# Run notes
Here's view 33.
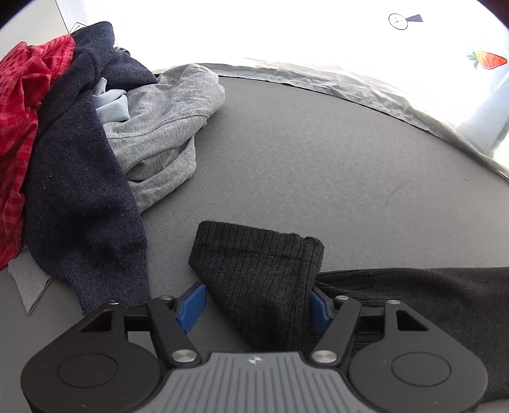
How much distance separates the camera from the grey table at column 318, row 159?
around 23.6 cm
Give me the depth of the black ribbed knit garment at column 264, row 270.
around 15.1 cm
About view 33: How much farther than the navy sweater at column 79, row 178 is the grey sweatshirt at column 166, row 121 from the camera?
around 5.0 cm
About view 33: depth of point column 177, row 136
around 20.5 cm
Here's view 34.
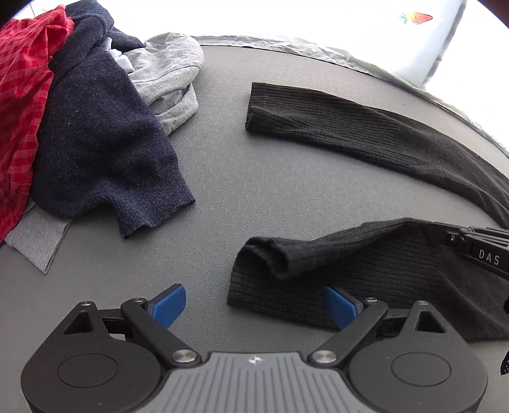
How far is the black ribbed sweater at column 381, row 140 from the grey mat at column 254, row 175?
around 17.3 cm
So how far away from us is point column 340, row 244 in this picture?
around 15.3 cm
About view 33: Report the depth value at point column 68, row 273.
around 14.9 cm
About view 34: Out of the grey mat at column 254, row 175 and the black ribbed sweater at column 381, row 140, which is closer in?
the grey mat
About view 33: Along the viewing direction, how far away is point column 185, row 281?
around 17.6 cm
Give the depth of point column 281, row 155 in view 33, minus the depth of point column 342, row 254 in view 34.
8.6 cm
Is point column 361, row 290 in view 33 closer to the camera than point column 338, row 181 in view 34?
yes
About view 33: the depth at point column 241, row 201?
around 21.2 cm
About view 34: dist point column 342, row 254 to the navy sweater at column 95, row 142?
around 22.0 cm
